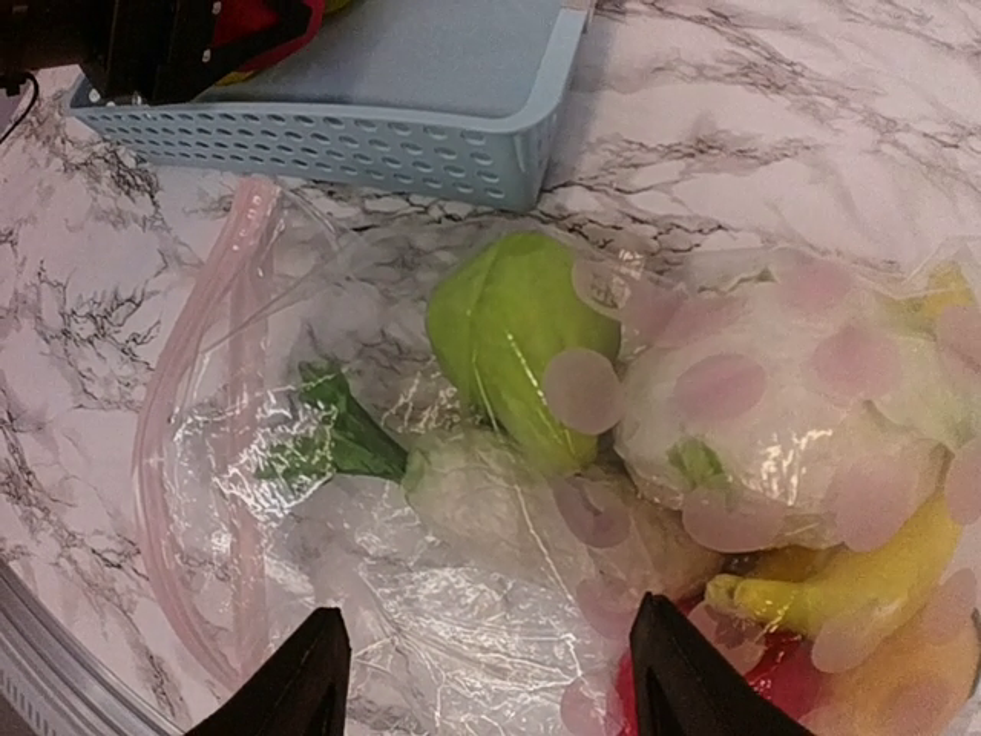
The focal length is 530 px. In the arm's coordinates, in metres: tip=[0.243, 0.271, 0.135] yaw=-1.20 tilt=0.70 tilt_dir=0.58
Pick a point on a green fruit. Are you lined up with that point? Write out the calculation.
Green fruit: pixel (506, 313)
Where the gripper would land if lowered vertically: (524, 568)
Offset right in the image ≈ -0.002 m
Offset up in the image ≈ 0.079 m
Image right, in the arm's axes = (cos(yaw), sin(yaw)) = (cos(-1.20), sin(-1.20)) = (0.362, -0.932)
Image up, in the arm's axes = (-sin(yaw), cos(yaw)) = (0.932, 0.362)
Move = offset right × image right + offset up × image up = -0.002 × (0.362, -0.932) + 0.079 × (0.932, 0.362) = (0.073, 0.030) m
Goal = tip + move = (0.243, 0.271) + (0.073, 0.030) = (0.316, 0.301) m
Length of the move = √(0.073² + 0.030²) = 0.079 m
Lined up (within 0.02 m)? 0.079 ≥ 0.02, so no
